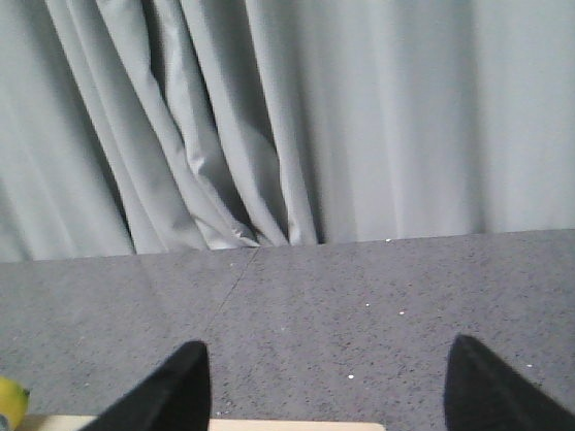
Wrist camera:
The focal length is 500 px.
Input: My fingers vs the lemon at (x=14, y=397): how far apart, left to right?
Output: Left: 26.1 cm.
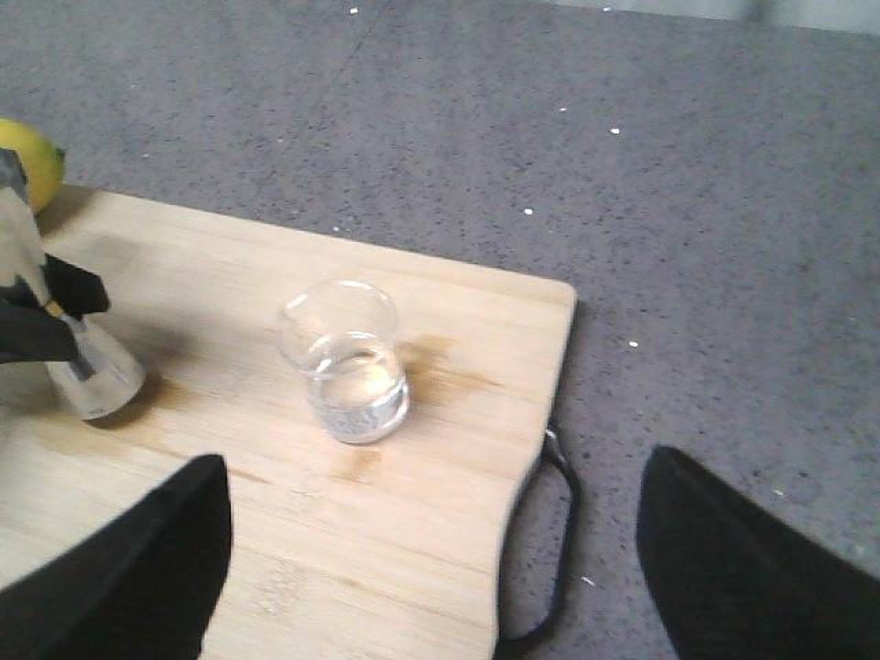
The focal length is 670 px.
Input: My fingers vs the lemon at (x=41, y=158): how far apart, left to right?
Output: Left: 22.4 cm.
